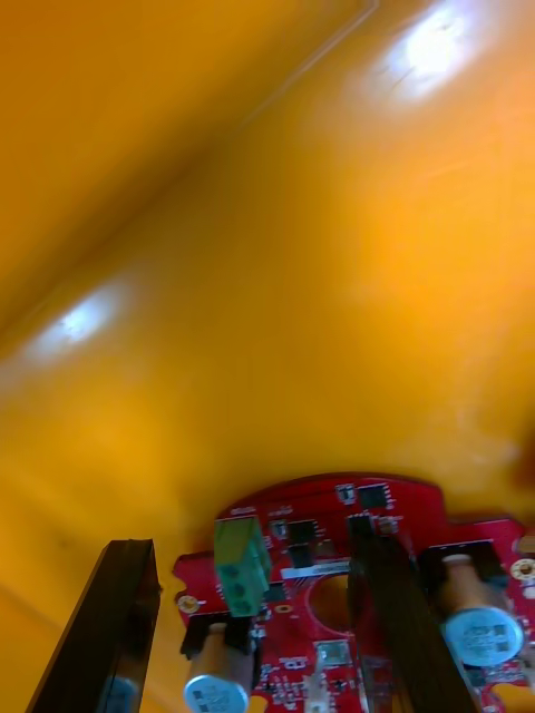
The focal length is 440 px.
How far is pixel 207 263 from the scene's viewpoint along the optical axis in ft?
0.272

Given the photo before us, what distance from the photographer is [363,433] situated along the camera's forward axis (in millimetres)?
96

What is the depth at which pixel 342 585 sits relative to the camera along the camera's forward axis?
0.368 ft

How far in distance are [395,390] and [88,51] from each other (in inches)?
3.23

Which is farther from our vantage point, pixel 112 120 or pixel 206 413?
pixel 206 413

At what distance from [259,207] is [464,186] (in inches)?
1.36

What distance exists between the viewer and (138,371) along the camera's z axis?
0.095 meters

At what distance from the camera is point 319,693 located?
0.117 m

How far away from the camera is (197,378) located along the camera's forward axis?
0.309 feet

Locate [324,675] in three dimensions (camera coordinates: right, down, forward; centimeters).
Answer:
(1.9, 9.0, 11.8)

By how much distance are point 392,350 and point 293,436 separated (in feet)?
0.096

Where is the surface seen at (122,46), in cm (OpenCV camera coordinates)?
(-2.2, -4.8, 6.9)

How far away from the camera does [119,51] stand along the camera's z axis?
0.070 metres

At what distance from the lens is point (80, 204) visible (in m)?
0.081

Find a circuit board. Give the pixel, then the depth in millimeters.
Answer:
(336, 501), 102 millimeters
